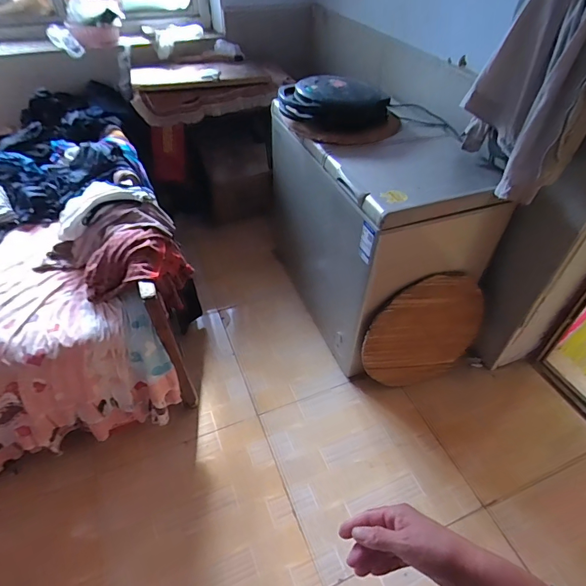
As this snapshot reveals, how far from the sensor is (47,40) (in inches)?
81.02

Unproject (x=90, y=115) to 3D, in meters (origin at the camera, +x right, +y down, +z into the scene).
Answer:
(-1.047, -0.919, 2.028)

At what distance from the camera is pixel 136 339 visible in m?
1.245

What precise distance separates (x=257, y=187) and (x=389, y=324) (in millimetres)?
1198

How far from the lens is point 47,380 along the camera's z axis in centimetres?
123.0

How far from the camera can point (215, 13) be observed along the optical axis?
2256mm

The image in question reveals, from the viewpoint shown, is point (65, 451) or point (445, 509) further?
point (65, 451)

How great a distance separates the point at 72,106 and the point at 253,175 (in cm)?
98.7

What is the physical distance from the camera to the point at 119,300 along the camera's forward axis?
128.0cm

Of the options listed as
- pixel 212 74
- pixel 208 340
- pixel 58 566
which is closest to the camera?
pixel 58 566

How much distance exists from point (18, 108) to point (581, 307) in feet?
9.338

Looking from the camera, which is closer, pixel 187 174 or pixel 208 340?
pixel 208 340

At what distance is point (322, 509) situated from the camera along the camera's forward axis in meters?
1.339

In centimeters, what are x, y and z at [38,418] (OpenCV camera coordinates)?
(-81.9, 40.5, 126.5)

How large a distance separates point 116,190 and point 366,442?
1.280m

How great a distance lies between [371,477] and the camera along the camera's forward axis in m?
1.399

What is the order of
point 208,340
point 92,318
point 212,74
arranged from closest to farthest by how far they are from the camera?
point 92,318 < point 208,340 < point 212,74

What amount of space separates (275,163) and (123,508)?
1546mm

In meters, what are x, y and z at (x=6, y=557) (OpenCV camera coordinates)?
(-0.999, 0.923, 1.370)

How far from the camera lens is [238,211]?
2.331 metres

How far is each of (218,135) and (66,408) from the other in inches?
60.52

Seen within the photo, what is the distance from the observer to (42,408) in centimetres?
130.6

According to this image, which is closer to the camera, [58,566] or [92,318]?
[92,318]
